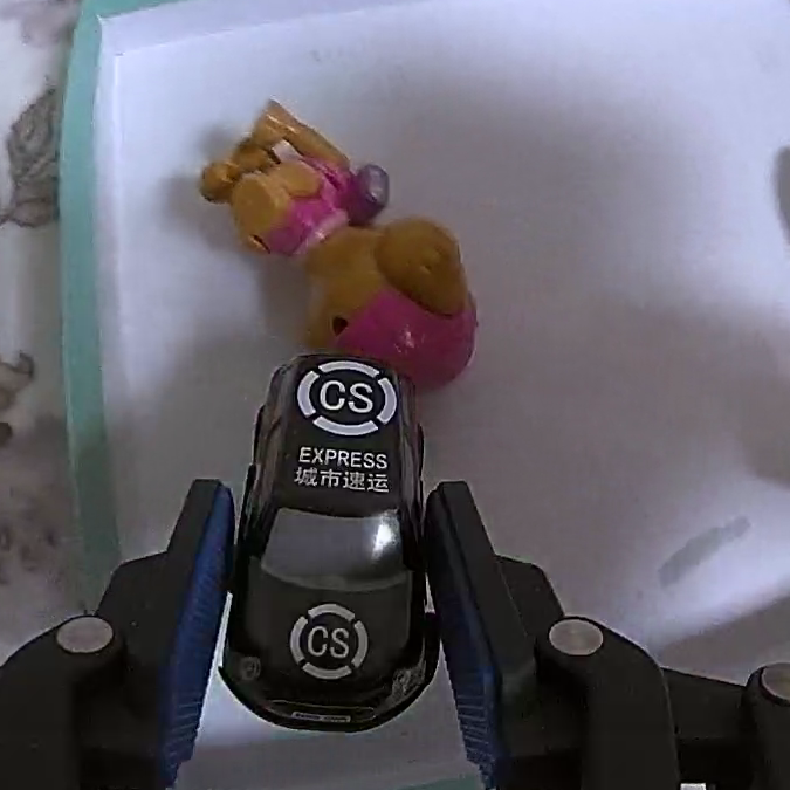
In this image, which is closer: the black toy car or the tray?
The black toy car, I think.
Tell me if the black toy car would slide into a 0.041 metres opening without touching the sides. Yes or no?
Yes
